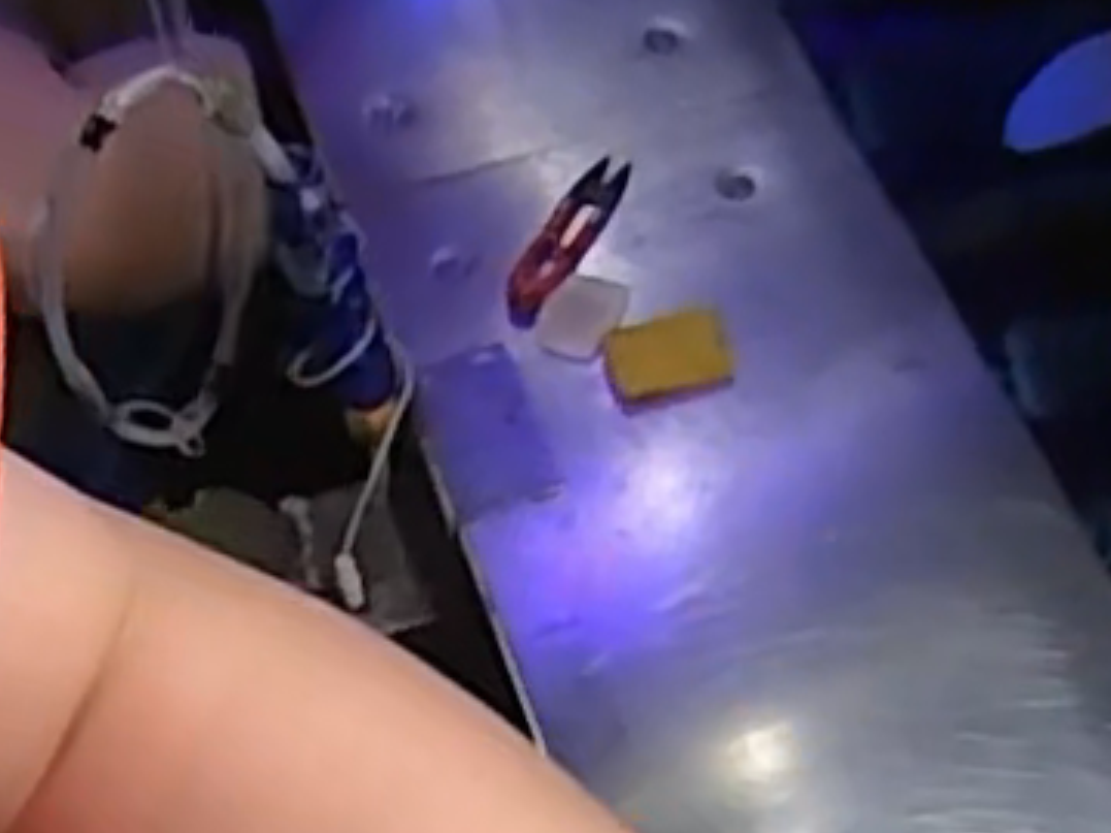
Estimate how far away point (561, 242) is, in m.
0.811
